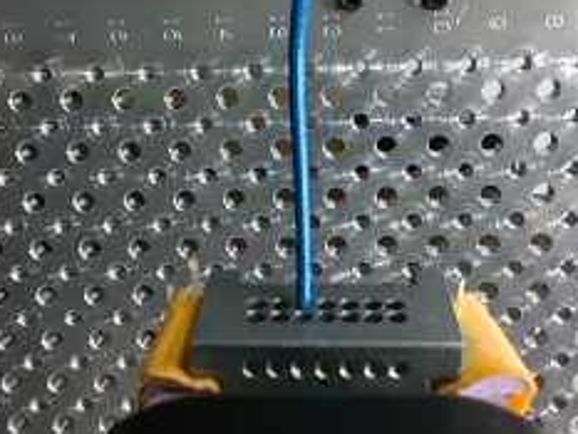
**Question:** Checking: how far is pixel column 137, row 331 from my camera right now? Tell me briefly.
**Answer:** In camera coordinates, pixel column 137, row 331 has a depth of 31.5 centimetres.

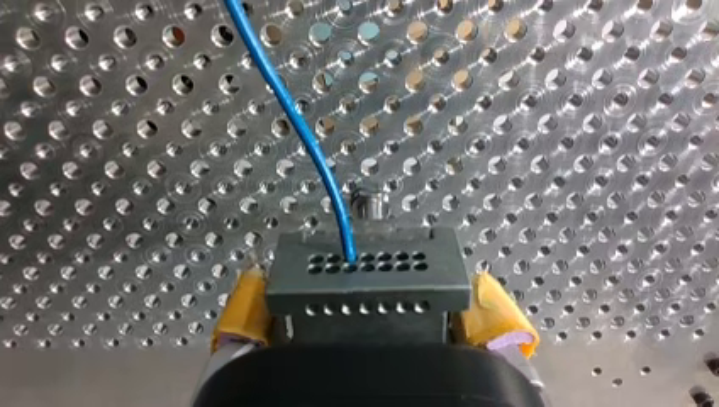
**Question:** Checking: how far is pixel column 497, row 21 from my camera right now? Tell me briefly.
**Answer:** In camera coordinates, pixel column 497, row 21 has a depth of 20.9 centimetres.

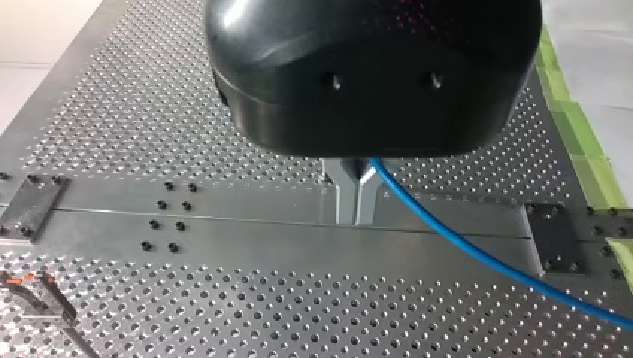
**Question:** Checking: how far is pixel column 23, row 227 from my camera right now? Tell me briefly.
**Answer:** In camera coordinates, pixel column 23, row 227 has a depth of 52.4 centimetres.

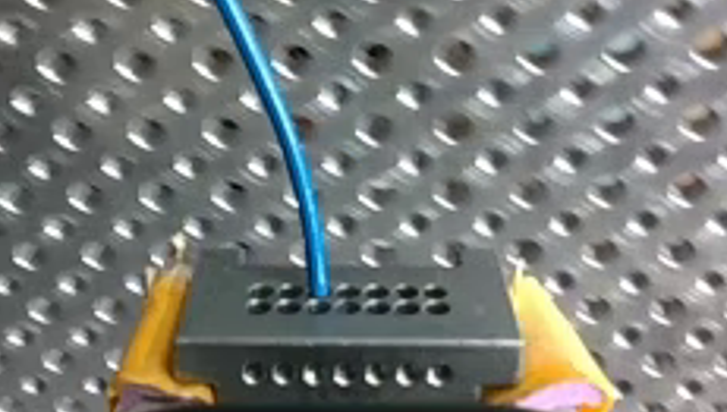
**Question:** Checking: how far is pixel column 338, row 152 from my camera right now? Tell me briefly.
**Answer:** In camera coordinates, pixel column 338, row 152 has a depth of 24.8 centimetres.

